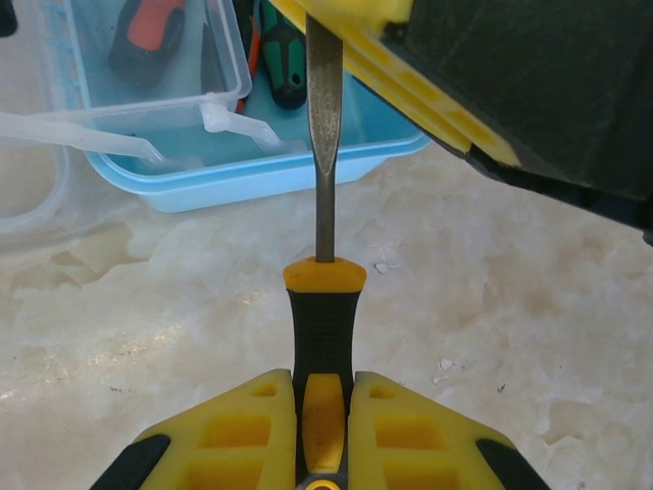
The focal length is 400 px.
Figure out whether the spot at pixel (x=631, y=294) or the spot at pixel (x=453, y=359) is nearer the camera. the spot at pixel (x=453, y=359)
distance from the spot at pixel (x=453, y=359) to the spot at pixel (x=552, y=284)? 96 mm
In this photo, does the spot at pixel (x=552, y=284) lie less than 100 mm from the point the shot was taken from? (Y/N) N
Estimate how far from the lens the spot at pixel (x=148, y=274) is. 212 mm
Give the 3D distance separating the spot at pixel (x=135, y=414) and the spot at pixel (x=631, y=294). 345 mm
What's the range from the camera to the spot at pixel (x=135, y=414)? 201 mm
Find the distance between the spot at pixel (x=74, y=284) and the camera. 202 mm
